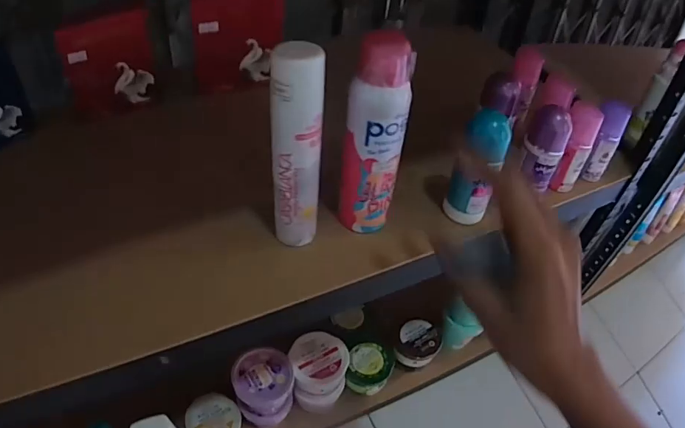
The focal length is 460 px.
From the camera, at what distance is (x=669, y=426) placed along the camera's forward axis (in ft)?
2.37

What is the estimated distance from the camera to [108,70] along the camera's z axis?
434 mm

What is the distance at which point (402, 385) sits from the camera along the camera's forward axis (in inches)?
27.36

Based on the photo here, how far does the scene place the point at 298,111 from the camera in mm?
280

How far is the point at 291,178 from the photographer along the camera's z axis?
32.2cm

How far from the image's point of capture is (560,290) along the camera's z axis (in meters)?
0.21

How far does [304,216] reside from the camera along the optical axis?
351 millimetres

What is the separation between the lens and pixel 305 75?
0.27 m

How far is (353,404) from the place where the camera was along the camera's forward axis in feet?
2.20
